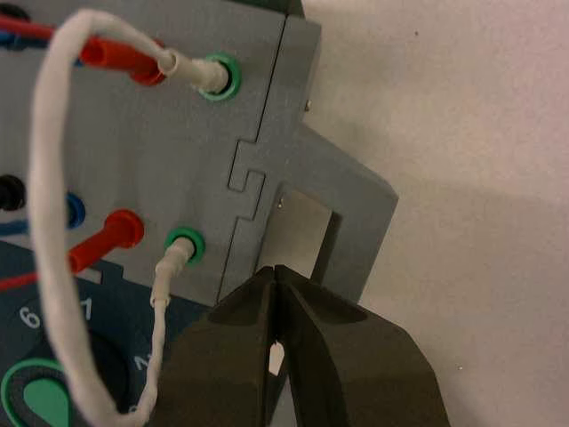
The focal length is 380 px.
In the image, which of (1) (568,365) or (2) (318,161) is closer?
(2) (318,161)

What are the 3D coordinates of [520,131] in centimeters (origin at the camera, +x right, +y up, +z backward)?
(10.8, 3.8, -18.4)

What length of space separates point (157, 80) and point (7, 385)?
125mm

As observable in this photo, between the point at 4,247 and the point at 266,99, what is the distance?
0.117 metres

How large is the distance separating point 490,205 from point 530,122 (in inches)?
1.62

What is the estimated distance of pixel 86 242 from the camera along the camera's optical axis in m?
0.108

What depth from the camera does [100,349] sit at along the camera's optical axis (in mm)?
142

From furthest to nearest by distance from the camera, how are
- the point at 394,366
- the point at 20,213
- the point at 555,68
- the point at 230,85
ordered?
the point at 555,68
the point at 20,213
the point at 230,85
the point at 394,366

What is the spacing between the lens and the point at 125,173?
12.3 cm

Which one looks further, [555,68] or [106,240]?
[555,68]

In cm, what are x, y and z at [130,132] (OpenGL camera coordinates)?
(-5.0, 2.6, -11.8)

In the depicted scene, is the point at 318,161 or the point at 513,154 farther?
the point at 513,154

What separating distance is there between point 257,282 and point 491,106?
140 millimetres

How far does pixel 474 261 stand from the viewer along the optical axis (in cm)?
20.5

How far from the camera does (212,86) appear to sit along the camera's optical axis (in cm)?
10.2

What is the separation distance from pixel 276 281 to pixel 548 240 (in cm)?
15.2

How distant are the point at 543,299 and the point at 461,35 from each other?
0.140 m

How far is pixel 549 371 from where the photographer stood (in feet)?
0.719

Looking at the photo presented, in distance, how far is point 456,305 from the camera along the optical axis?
21.3 centimetres

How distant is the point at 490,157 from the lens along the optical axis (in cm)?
18.9

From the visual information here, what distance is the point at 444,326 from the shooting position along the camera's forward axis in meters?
0.218

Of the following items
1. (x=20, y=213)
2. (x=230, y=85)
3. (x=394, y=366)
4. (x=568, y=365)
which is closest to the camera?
(x=394, y=366)

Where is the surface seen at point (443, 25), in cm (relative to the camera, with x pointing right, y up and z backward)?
(6.9, 8.3, -17.3)
